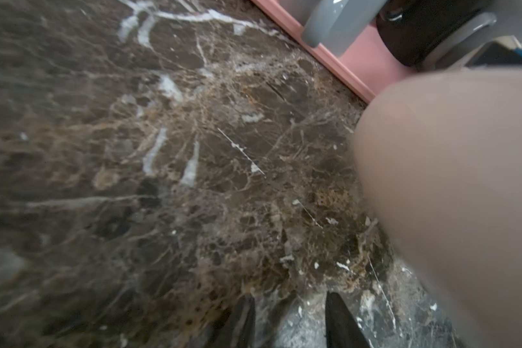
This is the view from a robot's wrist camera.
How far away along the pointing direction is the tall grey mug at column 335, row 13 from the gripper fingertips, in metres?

0.112

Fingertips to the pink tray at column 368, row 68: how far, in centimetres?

23.8

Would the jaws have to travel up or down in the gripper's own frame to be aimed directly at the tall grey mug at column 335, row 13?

up

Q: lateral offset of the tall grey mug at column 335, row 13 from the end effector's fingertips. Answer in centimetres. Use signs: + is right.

3.3

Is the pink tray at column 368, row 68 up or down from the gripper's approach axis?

up

